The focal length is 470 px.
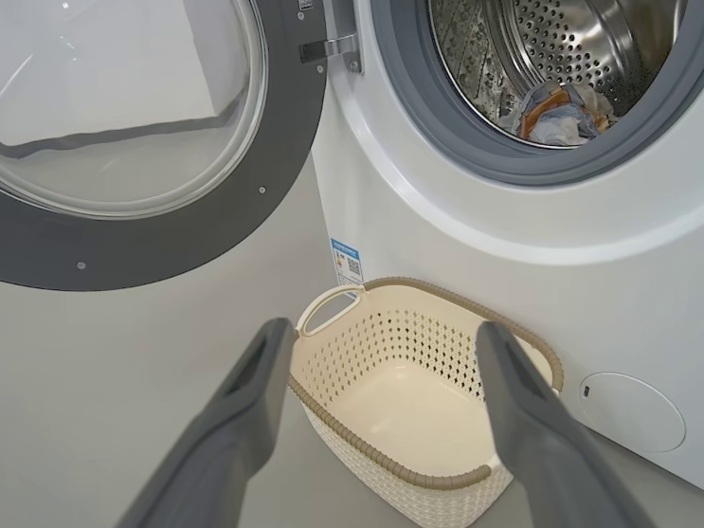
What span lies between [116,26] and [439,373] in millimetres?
515

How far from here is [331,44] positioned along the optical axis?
0.484 meters

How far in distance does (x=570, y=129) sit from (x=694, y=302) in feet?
0.805

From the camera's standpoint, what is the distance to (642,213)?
36.5cm

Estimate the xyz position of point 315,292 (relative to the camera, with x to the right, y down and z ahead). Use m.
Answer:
(-0.062, 0.050, 0.817)

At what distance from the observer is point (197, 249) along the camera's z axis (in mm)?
509

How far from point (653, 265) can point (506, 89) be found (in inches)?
13.79

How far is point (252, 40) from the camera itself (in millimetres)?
436

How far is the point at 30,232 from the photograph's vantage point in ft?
1.373

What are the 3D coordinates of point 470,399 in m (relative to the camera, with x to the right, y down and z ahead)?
(0.149, 0.170, 0.579)

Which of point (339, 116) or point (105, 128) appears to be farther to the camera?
point (339, 116)

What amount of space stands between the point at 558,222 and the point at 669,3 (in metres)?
0.375

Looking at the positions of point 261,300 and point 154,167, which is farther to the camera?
point 261,300

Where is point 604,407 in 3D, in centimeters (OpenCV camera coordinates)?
(26.2, 14.8, 46.9)

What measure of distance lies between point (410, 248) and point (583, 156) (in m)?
0.246

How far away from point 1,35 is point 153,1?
0.374 feet

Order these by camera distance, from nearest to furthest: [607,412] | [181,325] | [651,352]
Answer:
1. [651,352]
2. [607,412]
3. [181,325]

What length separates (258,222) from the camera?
531mm

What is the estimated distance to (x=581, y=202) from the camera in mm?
403

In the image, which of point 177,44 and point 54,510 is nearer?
point 177,44

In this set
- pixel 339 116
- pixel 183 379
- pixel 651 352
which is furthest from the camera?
pixel 183 379

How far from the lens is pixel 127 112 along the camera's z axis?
409 millimetres

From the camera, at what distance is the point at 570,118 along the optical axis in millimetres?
517
